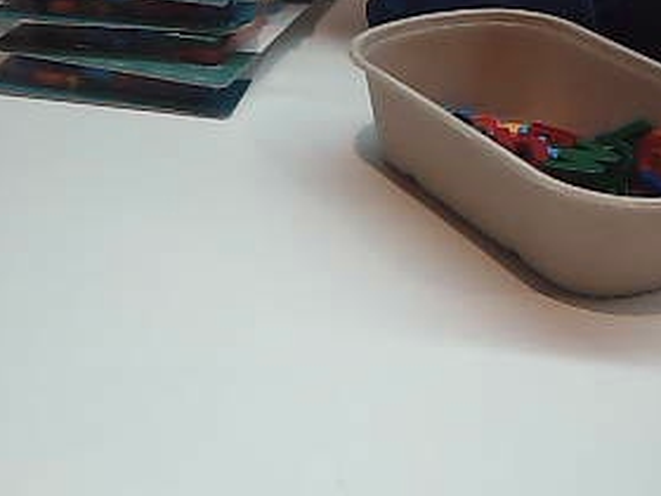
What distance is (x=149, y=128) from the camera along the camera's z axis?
0.51 meters

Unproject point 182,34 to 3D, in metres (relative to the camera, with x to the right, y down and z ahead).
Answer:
(-0.073, -0.105, 0.543)

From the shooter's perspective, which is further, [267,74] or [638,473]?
[267,74]

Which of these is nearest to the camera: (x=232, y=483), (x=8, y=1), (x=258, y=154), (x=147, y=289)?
(x=232, y=483)

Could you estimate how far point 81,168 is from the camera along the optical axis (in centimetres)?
47.0

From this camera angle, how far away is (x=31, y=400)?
33.1 cm

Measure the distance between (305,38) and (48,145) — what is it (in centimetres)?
18.9

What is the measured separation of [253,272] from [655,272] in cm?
14.5

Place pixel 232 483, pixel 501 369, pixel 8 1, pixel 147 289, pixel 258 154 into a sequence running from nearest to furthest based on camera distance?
pixel 232 483, pixel 501 369, pixel 147 289, pixel 258 154, pixel 8 1

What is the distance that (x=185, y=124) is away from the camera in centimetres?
51.6

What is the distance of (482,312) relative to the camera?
385 millimetres

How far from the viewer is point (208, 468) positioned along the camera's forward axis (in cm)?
30.7

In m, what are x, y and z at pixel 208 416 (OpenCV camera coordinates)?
(-0.038, 0.052, 0.328)

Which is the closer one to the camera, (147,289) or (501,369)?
(501,369)

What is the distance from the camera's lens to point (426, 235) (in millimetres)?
432

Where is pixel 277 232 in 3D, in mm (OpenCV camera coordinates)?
(-21, -6, 429)

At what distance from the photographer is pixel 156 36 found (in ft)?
1.79

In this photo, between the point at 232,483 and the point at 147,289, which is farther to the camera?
the point at 147,289

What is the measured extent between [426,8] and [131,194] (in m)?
0.20

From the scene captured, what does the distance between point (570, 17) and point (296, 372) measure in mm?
248

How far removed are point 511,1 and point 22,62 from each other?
0.24 m

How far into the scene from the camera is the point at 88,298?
1.254ft

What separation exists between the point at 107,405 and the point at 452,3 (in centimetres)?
30.8
